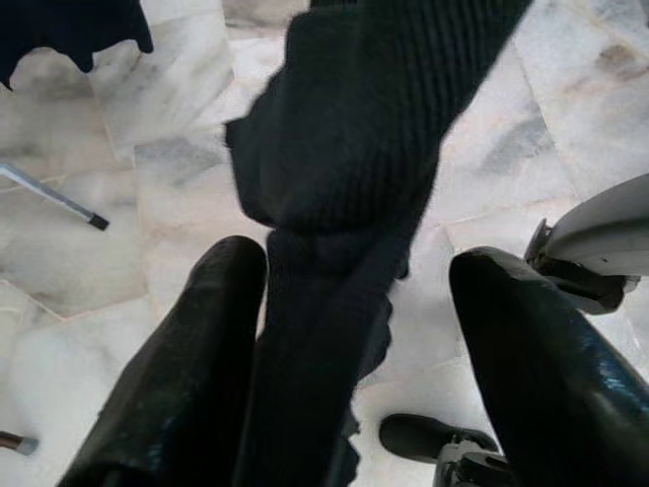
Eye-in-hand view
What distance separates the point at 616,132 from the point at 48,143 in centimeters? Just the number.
118.8
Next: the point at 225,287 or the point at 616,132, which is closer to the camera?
point at 225,287
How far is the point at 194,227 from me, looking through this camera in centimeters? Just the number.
80.9
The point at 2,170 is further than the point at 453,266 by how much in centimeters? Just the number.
59.3
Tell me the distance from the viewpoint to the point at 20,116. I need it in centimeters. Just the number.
90.5
